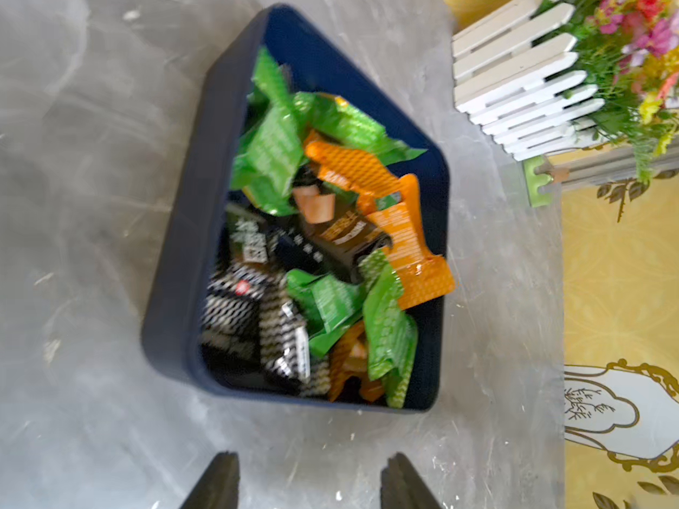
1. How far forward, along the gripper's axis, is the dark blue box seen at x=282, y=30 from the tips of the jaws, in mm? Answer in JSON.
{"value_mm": 175}
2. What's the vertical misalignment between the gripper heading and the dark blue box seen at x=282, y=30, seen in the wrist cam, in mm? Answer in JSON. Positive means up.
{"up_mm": 108}
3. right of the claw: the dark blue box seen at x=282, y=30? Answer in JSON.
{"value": false}
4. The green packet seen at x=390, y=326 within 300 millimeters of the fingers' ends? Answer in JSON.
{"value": true}
